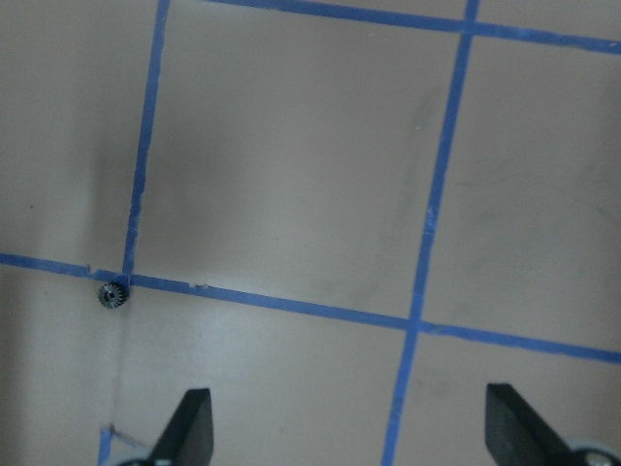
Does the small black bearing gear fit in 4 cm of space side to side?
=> Yes.
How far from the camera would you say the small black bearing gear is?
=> 38.4 cm.
